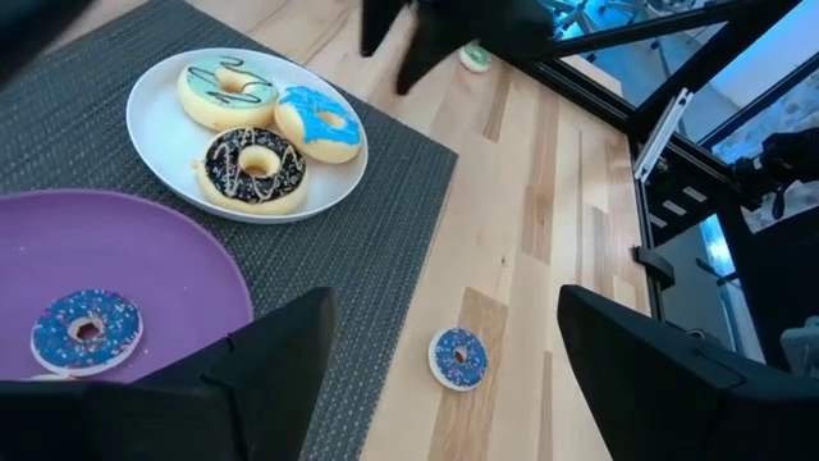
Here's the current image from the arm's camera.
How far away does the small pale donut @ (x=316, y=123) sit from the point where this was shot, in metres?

It's about 0.351 m away.

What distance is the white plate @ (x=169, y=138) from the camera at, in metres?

Its depth is about 0.330 m.

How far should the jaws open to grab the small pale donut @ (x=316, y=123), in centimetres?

My estimate is 7.8 cm.

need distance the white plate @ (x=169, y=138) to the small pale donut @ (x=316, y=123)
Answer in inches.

Straight line: 4.6 in.

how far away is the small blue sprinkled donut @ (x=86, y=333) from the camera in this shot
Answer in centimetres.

Somewhere near 23.3 cm.

